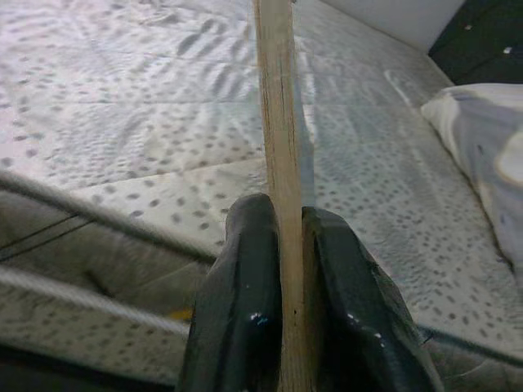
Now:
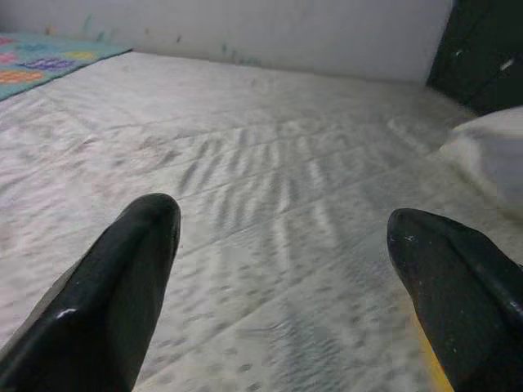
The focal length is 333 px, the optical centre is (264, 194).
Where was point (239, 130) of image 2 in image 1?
[245, 23]
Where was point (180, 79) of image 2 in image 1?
out of view
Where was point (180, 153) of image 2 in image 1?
[182, 21]
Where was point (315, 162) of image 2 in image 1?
[311, 75]
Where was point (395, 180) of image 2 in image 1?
[377, 115]
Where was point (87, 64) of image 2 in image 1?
out of view
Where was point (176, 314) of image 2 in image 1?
[165, 142]
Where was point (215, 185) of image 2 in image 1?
[214, 59]
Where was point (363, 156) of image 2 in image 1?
[355, 87]
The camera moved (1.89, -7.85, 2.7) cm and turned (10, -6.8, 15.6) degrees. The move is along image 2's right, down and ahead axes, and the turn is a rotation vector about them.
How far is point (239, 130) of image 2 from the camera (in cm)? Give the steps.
In image 1: (245, 23)
Lens distortion: small
Without the rotation = (245, 23) rotated by (-10, 6.8, -15.6) degrees = (250, 97)
Shift in y = 97 - 130 = -33 px
Pixels from centre = 97 - 194 = -97 px
Depth = (focal length * move down - pixels from centre * move ahead) / shift = (333 * (-7.85) - (-97) * 2.7) / (-33) = (-2614.05 - (-261.9)) / (-33) = -2352.15 / (-33) = 71.3 cm
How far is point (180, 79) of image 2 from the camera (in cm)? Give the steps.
In image 1: out of view, so can't triangulate
Depth ≈ 102.9 cm
